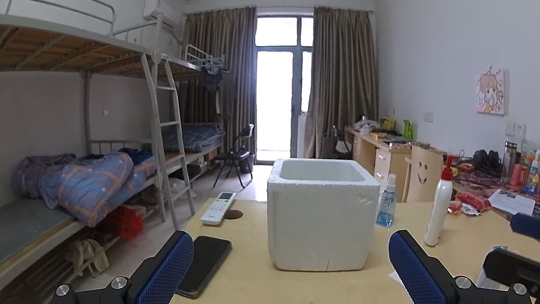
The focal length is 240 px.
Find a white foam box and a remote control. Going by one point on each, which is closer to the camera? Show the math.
White foam box: pixel (321, 203), depth ≈ 34.4 cm
Remote control: pixel (215, 213), depth ≈ 53.8 cm
Comparison: 34.4 < 53.8
Answer: white foam box
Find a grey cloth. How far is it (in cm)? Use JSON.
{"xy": [345, 74], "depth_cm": 352.3}
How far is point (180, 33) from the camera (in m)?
3.37
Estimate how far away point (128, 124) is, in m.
2.50
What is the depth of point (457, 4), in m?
1.23
